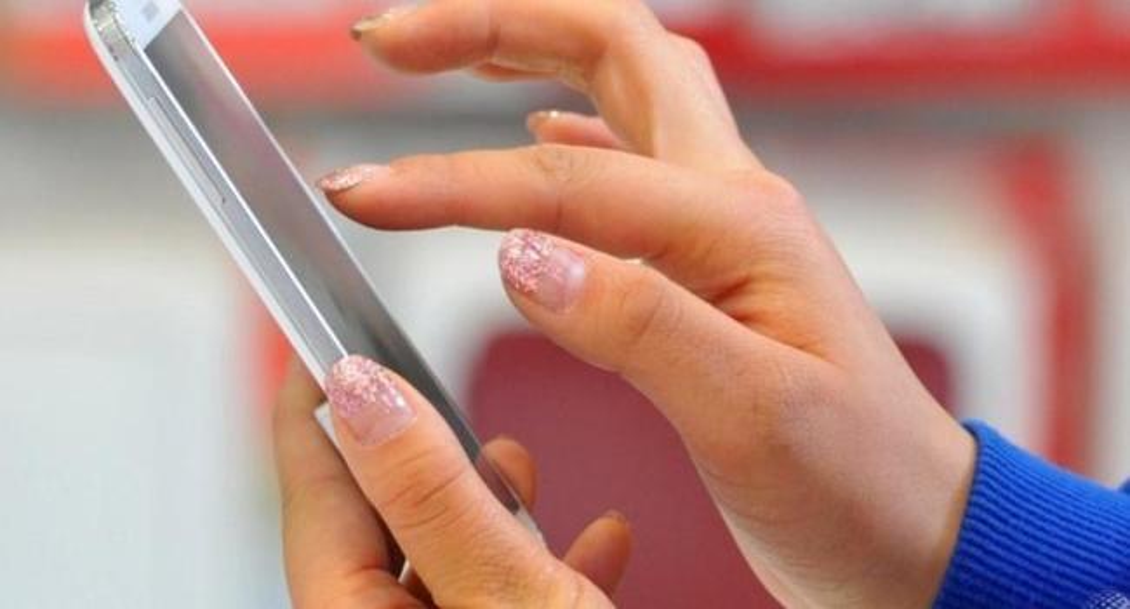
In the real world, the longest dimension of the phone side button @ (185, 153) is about 2.2 cm.
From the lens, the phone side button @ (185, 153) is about 38.0 cm away.
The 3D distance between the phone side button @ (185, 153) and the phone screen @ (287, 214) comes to 3.4 cm.
